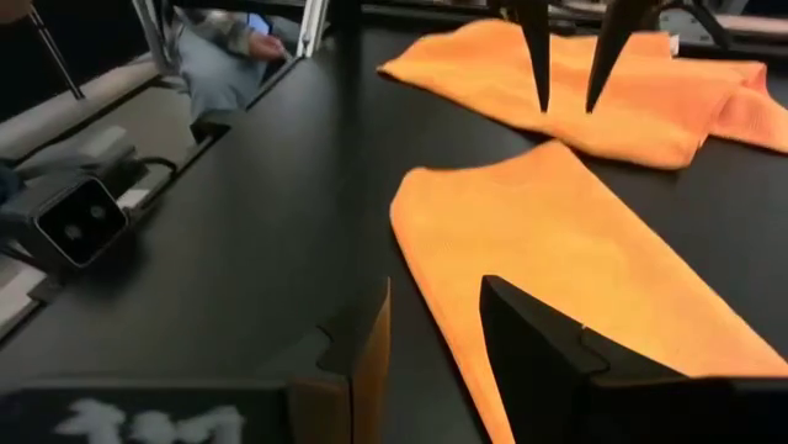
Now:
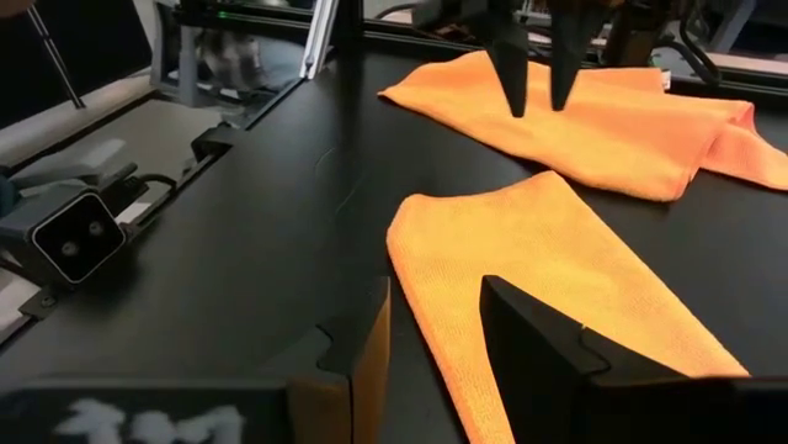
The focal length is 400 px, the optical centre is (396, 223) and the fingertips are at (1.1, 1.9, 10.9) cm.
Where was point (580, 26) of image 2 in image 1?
out of view
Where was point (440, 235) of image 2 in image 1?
[445, 209]
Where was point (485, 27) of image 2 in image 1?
out of view
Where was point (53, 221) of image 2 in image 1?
[56, 205]
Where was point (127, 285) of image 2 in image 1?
[131, 269]
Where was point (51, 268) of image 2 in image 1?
[55, 252]
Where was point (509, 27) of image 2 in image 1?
out of view
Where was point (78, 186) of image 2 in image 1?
[79, 171]
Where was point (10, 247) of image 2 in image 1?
[18, 235]
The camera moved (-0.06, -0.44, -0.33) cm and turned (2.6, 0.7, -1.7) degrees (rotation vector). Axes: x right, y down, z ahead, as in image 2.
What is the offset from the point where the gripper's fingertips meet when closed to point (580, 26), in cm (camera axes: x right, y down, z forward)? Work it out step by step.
Match in image 1: out of view, so can't triangulate
Estimated depth ~ 25.2 cm
Right of the camera ~ 11.7 cm
Down from the camera ~ -12.6 cm
Offset = (right, down, depth) - fingertips = (11.7, -12.6, 25.2) - (1.1, 1.9, 10.9) = (10.6, -14.5, 14.3) cm
Would closing now pinch that exact spot? no
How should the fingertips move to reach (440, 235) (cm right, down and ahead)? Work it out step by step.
Match in image 1: (445, 209)
Lens distortion: small
With the camera's turn undone = (445, 209) rotated by (-2.6, -0.7, 1.7) degrees = (440, 229)
Disparity in y = 229 - 235 = -6 px, too small to triangulate
Estimated depth ~ 27.8 cm
Right of the camera = (x - centre x) * depth / focal length = (440 - 396) * 27.8 / 400 = 3.1 cm
Down from the camera = (y - centre y) * depth / focal length = (235 - 223) * 27.8 / 400 = 0.8 cm
Offset = (right, down, depth) - fingertips = (3.1, 0.8, 27.8) - (1.1, 1.9, 10.9) = (2.0, -1.1, 16.9) cm
Would closing now pinch that exact spot? no
